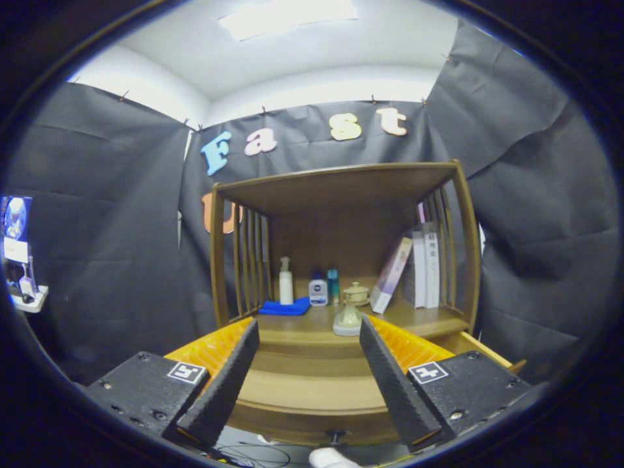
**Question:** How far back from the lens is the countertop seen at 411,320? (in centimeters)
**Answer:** 41.4 cm or so.

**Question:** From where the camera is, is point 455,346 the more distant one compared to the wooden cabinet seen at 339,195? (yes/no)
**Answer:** no

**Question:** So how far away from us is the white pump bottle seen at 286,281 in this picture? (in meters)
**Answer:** About 0.684 m from the camera.

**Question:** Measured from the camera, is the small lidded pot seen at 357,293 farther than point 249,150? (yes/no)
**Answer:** no

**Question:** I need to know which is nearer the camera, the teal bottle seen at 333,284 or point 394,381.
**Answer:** Point 394,381 is closer to the camera.

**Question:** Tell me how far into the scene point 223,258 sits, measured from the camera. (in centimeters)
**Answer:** Roughly 43.8 cm.

